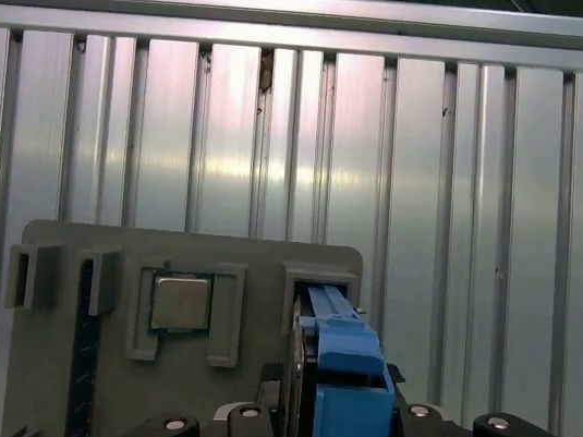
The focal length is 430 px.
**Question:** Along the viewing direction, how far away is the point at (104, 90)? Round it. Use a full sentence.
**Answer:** The z-distance from the camera to the point at (104, 90) is 0.27 m.

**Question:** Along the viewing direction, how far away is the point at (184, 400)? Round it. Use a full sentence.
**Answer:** The z-distance from the camera to the point at (184, 400) is 0.26 m.

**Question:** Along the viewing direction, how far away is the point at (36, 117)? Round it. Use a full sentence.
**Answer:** The z-distance from the camera to the point at (36, 117) is 0.27 m.

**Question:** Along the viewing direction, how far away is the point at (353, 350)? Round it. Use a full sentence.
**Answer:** The z-distance from the camera to the point at (353, 350) is 0.12 m.

